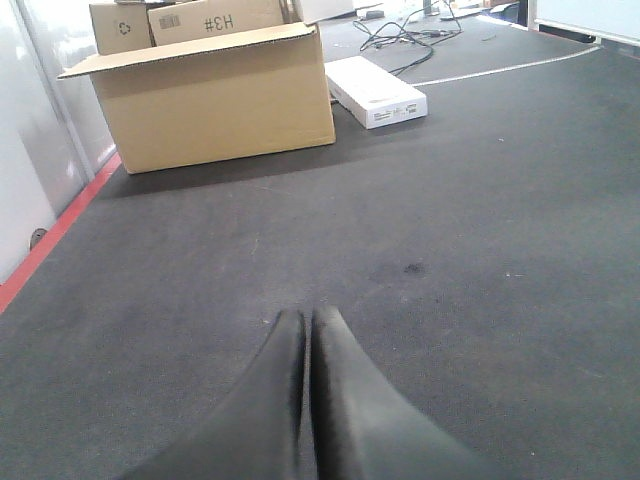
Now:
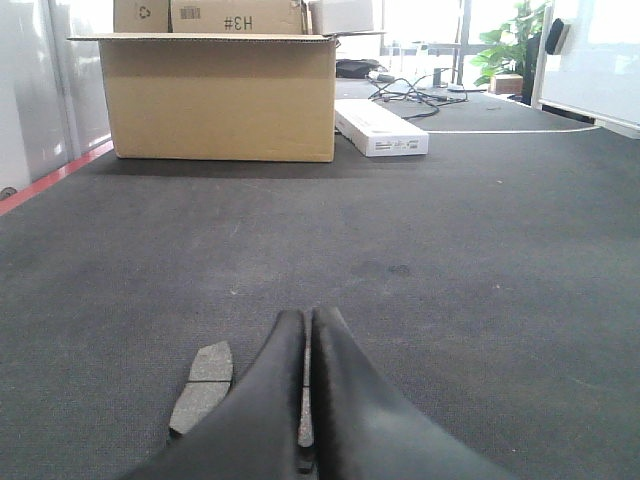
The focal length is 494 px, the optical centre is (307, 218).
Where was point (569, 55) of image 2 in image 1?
out of view
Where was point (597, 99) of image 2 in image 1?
[594, 12]
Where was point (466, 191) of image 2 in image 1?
[469, 158]
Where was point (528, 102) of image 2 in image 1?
[524, 22]
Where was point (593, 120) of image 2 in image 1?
[592, 38]
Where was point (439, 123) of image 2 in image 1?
[435, 69]
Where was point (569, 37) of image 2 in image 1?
out of view
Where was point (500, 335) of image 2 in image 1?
[513, 331]
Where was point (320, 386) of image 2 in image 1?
on the gripper
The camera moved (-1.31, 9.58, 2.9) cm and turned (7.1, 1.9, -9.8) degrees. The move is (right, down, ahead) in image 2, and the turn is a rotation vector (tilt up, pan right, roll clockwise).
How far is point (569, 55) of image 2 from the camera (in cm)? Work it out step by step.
Match in image 1: out of view, so can't triangulate
Estimated depth ≈ 160.4 cm
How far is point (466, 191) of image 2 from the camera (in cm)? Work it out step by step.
Match in image 1: (469, 158)
Lens distortion: small
Without the rotation = (469, 158) rotated by (-7.1, -1.9, 9.8) degrees = (453, 246)
Parallax in y = 246 − 191 = 55 px
Pixels from centre = 246 − 218 = 28 px
Depth = (focal length × move down − pixels from centre × move ahead) / parallax = (494 × 9.58 − 28 × 2.9) / 55 = (4732.52 − 81.2) / 55 = 4651.32 / 55 = 84.6 cm
